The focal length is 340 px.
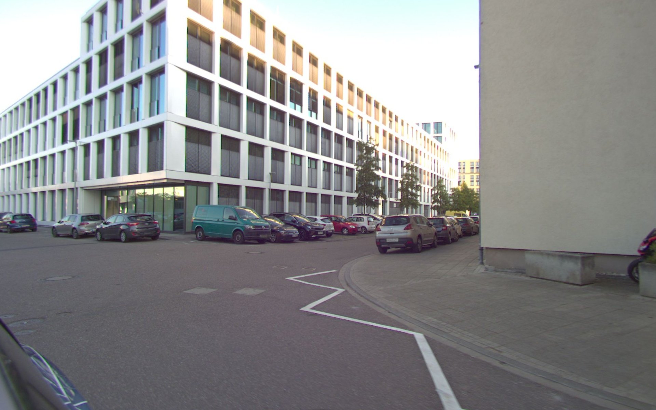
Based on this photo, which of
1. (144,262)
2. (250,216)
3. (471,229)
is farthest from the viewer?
(471,229)

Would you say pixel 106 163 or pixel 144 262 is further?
pixel 106 163

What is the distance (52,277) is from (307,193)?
2632 centimetres

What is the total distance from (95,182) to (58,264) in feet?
64.8

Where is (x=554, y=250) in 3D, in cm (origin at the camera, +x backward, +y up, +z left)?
(-784, -104, -533)

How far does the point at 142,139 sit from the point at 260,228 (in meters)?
11.3

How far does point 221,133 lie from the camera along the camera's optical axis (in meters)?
24.0

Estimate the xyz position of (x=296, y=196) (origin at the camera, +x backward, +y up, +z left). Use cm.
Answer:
(-3180, 69, 247)

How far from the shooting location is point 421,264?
10.4 meters

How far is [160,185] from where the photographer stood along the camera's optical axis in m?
23.8

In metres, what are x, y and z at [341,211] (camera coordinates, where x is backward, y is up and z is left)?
(-39.21, -0.83, -2.15)

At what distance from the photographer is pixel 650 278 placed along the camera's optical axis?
19.5 ft

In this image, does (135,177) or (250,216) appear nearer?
(250,216)

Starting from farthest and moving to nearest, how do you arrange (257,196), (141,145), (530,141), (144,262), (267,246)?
(257,196)
(141,145)
(267,246)
(144,262)
(530,141)

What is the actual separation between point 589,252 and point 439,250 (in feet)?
20.4

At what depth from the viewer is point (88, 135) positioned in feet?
94.6

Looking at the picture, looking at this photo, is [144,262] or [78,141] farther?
[78,141]

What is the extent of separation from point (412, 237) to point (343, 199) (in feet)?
85.6

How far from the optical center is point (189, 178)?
21754mm

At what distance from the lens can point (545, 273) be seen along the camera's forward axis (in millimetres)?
7523

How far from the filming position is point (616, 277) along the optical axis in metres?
7.44

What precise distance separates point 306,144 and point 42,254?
2356 centimetres

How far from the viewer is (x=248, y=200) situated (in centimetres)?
2667
